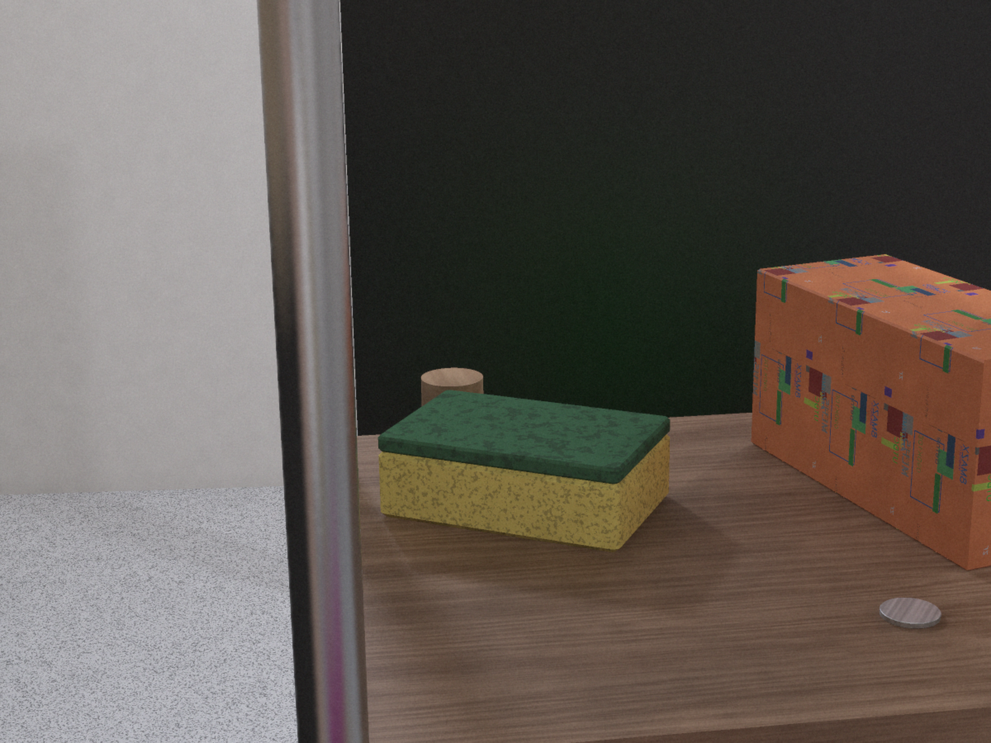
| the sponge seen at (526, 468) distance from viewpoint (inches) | 22.5 |
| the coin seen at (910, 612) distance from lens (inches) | 20.3 |
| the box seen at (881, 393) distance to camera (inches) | 22.9 |
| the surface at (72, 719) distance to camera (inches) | 108.3 |
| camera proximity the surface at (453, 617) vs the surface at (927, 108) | surface at (453, 617) |
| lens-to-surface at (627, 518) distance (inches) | 22.5 |
